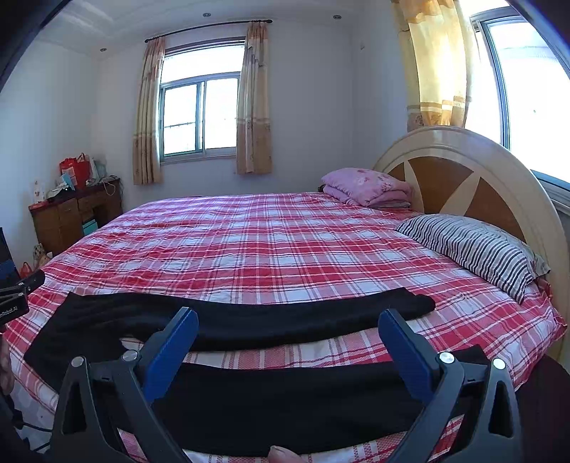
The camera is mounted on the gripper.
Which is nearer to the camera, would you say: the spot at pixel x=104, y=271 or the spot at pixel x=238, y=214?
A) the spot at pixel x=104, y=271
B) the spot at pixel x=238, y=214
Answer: A) the spot at pixel x=104, y=271
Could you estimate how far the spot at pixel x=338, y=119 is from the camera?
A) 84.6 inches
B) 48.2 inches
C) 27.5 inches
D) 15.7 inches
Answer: A) 84.6 inches
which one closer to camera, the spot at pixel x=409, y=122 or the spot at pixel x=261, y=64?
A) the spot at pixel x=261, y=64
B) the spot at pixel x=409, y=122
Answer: B) the spot at pixel x=409, y=122
